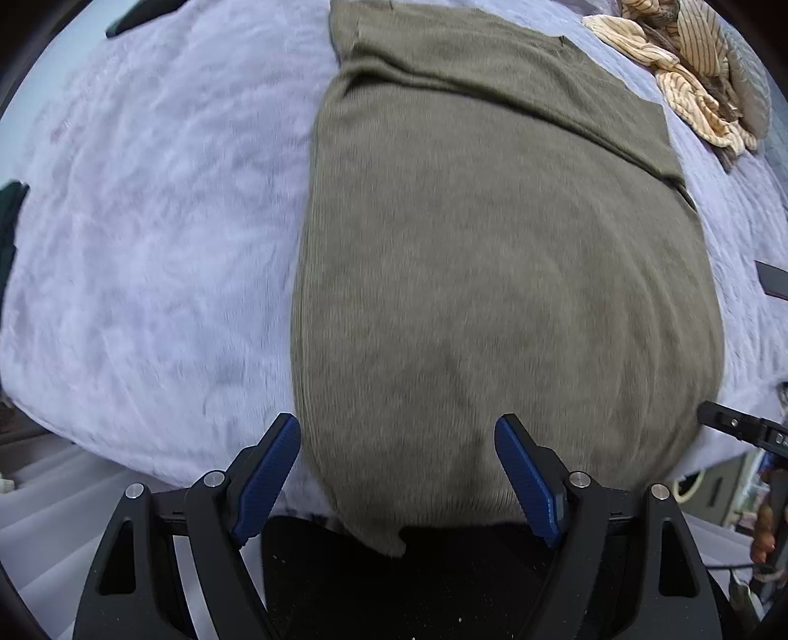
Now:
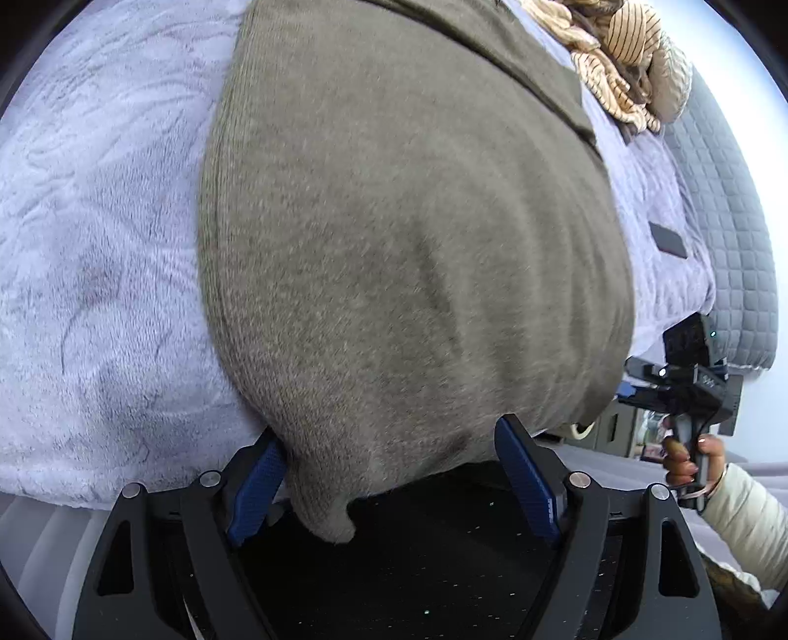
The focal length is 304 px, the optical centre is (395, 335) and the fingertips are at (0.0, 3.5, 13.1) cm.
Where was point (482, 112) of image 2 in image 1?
[544, 197]
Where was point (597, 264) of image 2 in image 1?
[665, 343]
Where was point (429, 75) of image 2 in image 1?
[487, 168]
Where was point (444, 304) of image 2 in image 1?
[468, 406]
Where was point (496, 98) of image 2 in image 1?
[561, 172]
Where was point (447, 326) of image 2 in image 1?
[470, 422]
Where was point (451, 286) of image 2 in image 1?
[475, 391]
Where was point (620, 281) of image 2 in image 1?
[700, 353]
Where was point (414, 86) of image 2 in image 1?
[471, 186]
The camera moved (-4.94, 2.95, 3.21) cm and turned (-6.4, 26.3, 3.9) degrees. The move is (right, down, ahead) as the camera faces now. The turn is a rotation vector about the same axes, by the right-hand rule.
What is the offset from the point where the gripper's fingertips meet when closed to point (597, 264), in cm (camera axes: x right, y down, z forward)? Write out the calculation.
Match in image 1: (665, 343)
Lens distortion: too large to triangulate
Depth ≈ 19.6 cm
Right of the camera ≈ 15.9 cm
Down from the camera ≈ -5.6 cm
From the fingertips = (right, down, depth) - fingertips = (15.9, -5.6, 19.6) - (0.0, 3.5, 13.1) = (15.9, -9.1, 6.5) cm
Would the fingertips close on that exact spot? no
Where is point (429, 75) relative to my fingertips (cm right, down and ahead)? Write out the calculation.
Match in image 1: (487, 168)
Lens distortion: noticeable, but triangulation still works here
With the camera's turn undone = (487, 168) rotated by (6.4, -26.3, -3.9) degrees = (332, 124)
Shift in x = 332 - 429 = -97 px
Pixels from centre = 332 - 395 = -63 px
Depth = (focal length * move right - pixels from centre * move ahead) / shift = (304 * (-4.94) - (-63) * 3.21) / (-97) = (-1501.76 - (-202.23)) / (-97) = -1299.53 / (-97) = 13.4 cm
Right of the camera ≈ 2.1 cm
Down from the camera ≈ -15.9 cm
From the fingertips = (right, down, depth) - fingertips = (2.1, -15.9, 13.4) - (0.0, 3.5, 13.1) = (2.1, -19.4, 0.3) cm
Would the fingertips close on that exact spot? no
